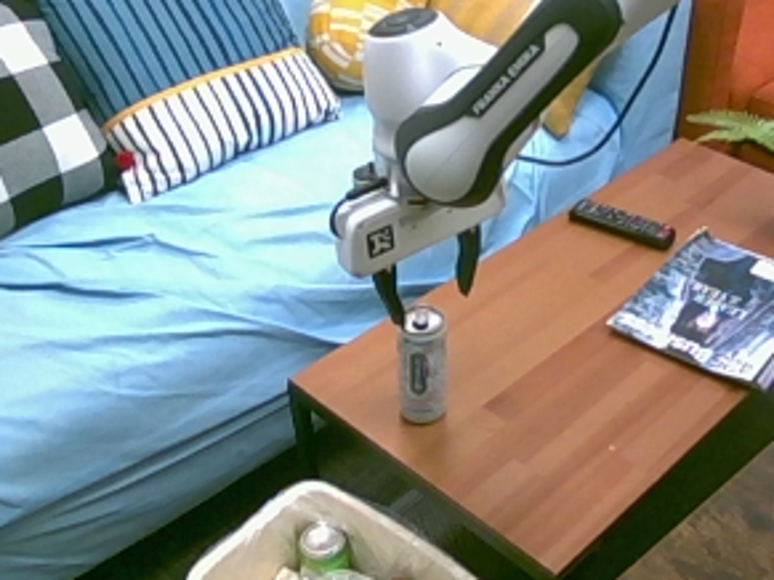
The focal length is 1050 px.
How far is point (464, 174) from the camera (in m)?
0.900
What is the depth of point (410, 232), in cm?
109.4
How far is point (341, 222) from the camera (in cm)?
105.0
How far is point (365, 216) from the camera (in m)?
1.047
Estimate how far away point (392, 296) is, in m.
1.131
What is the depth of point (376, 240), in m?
1.071
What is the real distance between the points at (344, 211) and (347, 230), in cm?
1.9
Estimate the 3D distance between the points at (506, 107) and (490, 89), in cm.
2.0
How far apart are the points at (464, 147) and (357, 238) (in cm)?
21.2
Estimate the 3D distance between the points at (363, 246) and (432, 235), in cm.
8.5
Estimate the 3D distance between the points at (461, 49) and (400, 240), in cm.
22.3
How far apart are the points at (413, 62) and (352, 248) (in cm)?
20.4
